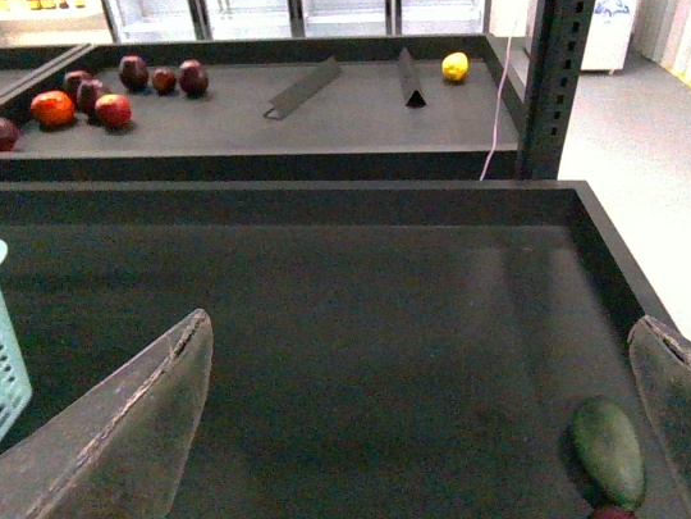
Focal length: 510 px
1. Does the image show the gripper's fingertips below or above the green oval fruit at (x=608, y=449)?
above
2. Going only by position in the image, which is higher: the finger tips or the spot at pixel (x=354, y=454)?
the finger tips
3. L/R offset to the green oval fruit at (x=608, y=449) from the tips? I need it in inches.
right: 7.5 inches
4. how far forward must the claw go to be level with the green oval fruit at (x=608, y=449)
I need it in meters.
0.206 meters
